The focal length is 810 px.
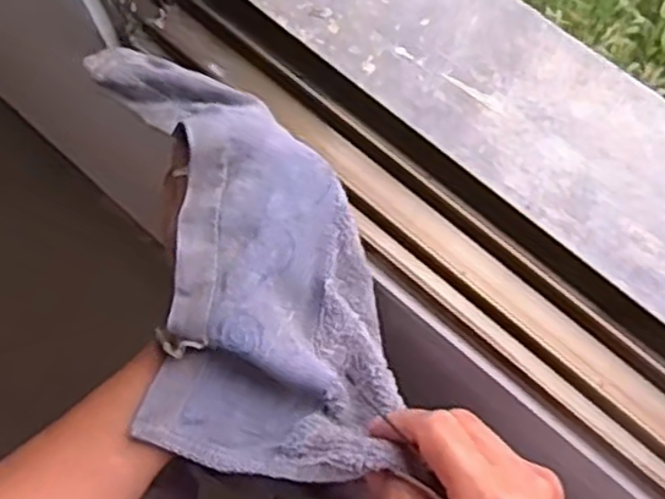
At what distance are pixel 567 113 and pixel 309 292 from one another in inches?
8.30

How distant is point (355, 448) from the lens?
364mm

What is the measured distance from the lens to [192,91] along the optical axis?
1.499ft

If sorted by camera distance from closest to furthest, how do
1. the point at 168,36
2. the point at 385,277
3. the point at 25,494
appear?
the point at 25,494 < the point at 385,277 < the point at 168,36

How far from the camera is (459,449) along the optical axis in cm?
33.1

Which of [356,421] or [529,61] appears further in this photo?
[529,61]

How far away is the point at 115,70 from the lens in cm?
45.5

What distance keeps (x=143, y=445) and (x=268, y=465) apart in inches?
2.49

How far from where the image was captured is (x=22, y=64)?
1.86 meters

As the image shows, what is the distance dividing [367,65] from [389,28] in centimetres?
3.3

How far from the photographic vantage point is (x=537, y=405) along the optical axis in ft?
1.43

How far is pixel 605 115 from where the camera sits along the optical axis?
0.50m

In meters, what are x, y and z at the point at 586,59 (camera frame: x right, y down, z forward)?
(0.164, -0.123, 0.516)

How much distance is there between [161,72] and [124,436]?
0.20 meters

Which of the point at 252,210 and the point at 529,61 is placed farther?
the point at 529,61

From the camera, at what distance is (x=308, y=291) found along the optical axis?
16.42 inches

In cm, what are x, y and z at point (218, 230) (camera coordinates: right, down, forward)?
(-5.7, -1.0, 40.4)

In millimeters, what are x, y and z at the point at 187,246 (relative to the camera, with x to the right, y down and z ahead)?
(-71, -2, 401)

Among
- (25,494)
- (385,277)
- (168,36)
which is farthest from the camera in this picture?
(168,36)

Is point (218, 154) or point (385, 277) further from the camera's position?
point (385, 277)

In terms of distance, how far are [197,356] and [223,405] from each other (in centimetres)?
2.8

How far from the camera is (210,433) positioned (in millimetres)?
407

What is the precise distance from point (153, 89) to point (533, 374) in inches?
10.36
